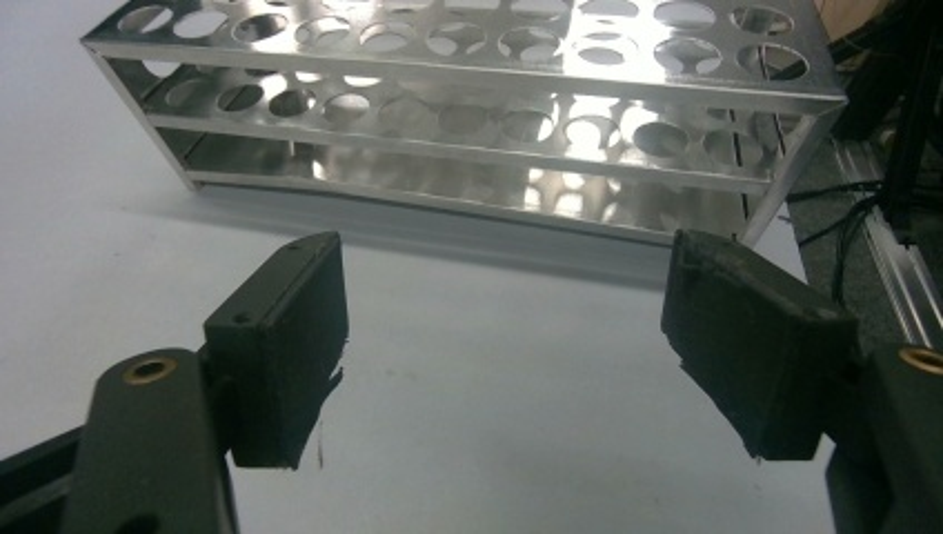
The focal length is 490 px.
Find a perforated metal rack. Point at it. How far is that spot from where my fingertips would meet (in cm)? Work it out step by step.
Where the fingertips would meet: at (509, 295), depth ~ 11.2 cm
Perforated metal rack: at (428, 74), depth ~ 14.9 cm
Ahead = object depth - fingertip depth = 14.9 - 11.2 = 3.7 cm
Right of the fingertips ~ -2.2 cm
Down from the fingertips ~ -6.6 cm
Total distance = sqrt(ahead**2 + right**2 + down**2) = sqrt(3.7**2 + (-2.2)**2 + (-6.6)**2) = 7.9 cm
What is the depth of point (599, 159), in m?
0.162
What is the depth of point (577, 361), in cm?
16.4
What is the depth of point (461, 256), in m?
0.195
